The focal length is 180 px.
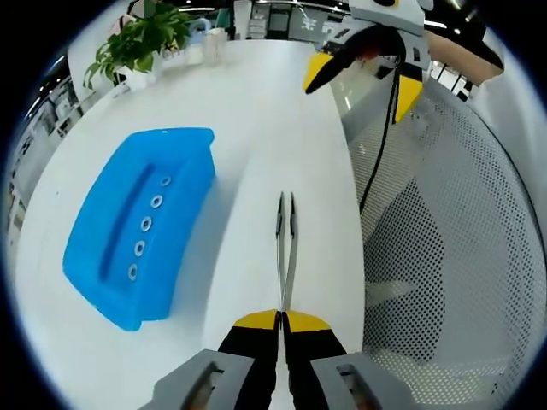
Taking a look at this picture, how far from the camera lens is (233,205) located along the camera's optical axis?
167 millimetres

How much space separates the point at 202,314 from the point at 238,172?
0.474 ft

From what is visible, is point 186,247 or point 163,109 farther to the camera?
point 163,109

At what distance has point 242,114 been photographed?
24.0 centimetres

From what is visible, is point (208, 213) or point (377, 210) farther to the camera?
point (377, 210)

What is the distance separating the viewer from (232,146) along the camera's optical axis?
0.203 meters

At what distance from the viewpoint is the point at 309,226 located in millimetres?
164

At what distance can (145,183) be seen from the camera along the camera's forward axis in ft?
0.544

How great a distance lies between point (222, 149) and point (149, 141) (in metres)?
0.092

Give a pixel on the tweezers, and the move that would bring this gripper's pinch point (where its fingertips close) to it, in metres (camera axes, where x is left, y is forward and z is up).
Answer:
(279, 230), offset (0.007, 0.043, 0.052)

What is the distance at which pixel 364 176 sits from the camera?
233mm

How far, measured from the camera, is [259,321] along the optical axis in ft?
0.281

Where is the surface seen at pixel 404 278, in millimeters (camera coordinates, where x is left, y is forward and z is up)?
(-134, 159, -62)

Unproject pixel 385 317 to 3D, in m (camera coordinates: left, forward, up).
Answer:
(-0.112, 0.155, -0.104)

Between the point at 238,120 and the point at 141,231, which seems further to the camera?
the point at 238,120

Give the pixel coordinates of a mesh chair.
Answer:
[444,222]

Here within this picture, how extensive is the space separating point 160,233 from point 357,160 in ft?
0.869

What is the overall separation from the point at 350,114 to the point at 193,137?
0.884 ft

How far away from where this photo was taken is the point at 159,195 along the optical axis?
0.161m
